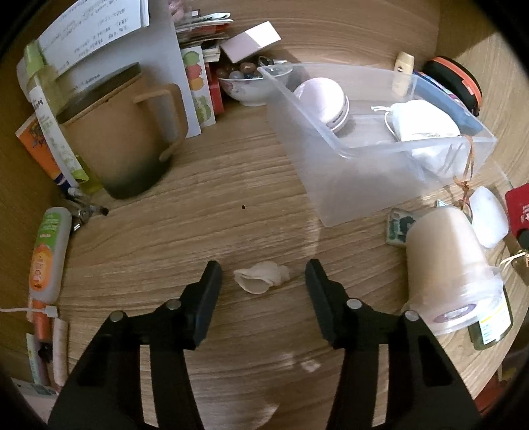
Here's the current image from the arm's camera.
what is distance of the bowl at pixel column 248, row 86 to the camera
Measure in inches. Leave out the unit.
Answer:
8.3
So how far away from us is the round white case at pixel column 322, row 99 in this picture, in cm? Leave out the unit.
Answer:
16.2
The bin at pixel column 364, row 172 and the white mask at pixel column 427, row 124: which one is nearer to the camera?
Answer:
bin
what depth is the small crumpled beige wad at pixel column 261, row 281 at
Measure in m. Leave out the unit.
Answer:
0.119
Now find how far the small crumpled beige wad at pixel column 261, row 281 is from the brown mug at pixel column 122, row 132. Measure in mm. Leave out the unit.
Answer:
151
